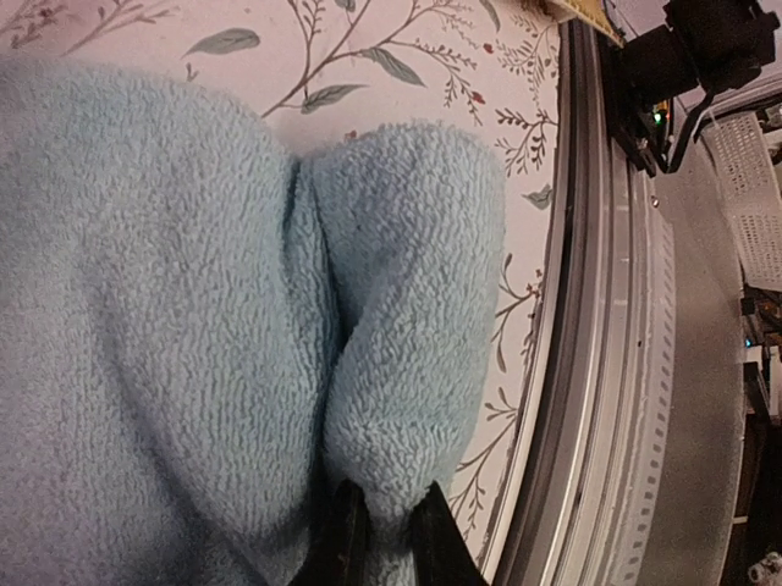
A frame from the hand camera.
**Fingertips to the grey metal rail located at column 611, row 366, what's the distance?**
16.3 cm

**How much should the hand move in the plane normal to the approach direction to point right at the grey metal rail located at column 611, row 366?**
right: 12.1 cm / down: 3.9 cm

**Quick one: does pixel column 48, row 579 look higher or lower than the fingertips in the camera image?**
lower

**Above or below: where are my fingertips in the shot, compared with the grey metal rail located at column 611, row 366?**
below

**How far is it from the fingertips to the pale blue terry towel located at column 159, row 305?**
6.9 cm

